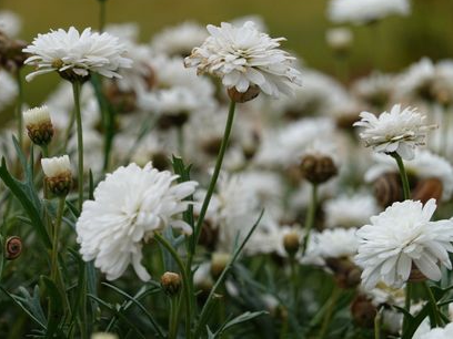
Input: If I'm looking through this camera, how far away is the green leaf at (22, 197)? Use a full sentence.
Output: The distance from the camera to the green leaf at (22, 197) is 51.0 centimetres.
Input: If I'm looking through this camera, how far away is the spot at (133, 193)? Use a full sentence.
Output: Measured from the camera, the spot at (133, 193) is 46.4 centimetres away.
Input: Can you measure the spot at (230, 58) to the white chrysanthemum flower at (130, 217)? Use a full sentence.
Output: Measured in 3D, the distance from the spot at (230, 58) to the white chrysanthemum flower at (130, 217) is 7.5 centimetres.
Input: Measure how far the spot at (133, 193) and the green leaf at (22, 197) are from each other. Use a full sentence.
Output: A straight line from the spot at (133, 193) to the green leaf at (22, 197) would be 6.2 centimetres long.
